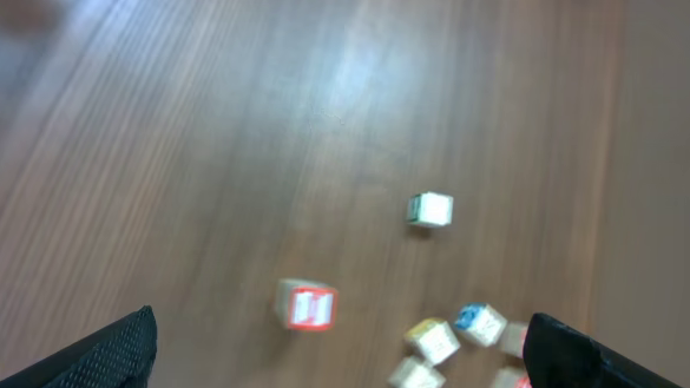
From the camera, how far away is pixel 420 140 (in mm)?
435

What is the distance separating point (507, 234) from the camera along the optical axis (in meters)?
0.450

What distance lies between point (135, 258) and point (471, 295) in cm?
34.2

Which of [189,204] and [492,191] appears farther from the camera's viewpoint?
[492,191]

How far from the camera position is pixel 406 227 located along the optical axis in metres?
0.414

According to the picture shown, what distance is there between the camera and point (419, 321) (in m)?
0.402

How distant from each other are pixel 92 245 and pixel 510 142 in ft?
1.507

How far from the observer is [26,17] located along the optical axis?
0.341m

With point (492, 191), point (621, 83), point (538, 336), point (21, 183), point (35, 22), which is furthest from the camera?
point (621, 83)

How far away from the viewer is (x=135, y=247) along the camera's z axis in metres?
0.339

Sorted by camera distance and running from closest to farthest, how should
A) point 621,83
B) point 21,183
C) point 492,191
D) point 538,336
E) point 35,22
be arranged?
point 538,336, point 21,183, point 35,22, point 492,191, point 621,83

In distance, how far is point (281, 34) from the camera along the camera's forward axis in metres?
0.406

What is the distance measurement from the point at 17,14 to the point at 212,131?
19.8cm

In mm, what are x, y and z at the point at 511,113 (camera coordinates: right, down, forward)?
(207, -100, 478)

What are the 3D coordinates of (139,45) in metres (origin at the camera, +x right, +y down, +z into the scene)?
(-0.198, -0.144, 0.364)

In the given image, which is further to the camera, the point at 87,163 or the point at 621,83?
the point at 621,83

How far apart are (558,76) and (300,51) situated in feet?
1.142

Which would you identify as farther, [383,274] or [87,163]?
[383,274]

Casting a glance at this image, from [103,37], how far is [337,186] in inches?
10.49

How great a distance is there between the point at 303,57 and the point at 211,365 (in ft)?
1.042

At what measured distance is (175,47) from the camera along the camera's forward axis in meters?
0.373

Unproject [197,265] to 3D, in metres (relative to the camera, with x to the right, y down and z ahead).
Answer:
(-0.136, 0.066, 0.351)

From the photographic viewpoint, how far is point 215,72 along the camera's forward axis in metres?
0.381
